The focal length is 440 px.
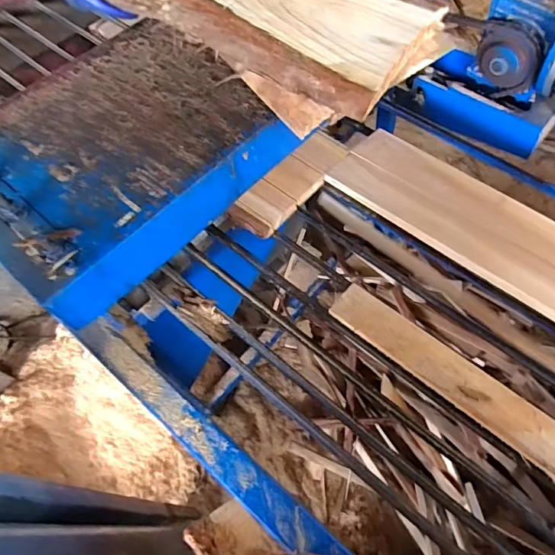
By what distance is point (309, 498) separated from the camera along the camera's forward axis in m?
1.21

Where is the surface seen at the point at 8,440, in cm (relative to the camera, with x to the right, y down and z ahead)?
(-76.8, 47.1, 139.1)

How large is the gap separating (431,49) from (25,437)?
1.48 metres

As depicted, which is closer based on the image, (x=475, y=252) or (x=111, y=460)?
(x=475, y=252)

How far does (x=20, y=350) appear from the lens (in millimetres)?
1556

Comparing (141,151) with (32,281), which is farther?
(141,151)

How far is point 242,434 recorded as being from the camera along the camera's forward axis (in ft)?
4.20

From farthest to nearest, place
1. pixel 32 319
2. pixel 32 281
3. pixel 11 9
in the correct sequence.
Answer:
pixel 32 319, pixel 11 9, pixel 32 281

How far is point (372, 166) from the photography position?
2.252ft

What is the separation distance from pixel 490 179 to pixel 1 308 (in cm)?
184.4

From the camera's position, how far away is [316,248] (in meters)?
1.48

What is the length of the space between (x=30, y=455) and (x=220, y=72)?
1277 millimetres

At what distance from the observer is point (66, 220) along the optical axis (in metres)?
0.54

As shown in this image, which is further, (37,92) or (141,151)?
(37,92)

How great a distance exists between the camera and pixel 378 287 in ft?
4.16

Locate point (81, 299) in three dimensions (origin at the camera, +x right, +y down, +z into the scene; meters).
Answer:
(-0.213, 0.023, 0.517)

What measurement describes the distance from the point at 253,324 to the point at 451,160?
3.465 ft

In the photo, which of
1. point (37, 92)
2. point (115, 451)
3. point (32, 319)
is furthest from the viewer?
point (32, 319)

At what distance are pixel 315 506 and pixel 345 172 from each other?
942 mm

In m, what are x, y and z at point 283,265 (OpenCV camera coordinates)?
(0.026, -0.039, 1.412)

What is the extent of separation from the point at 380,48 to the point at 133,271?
396 millimetres

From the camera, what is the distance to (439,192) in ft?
2.14

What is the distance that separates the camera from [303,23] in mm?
553
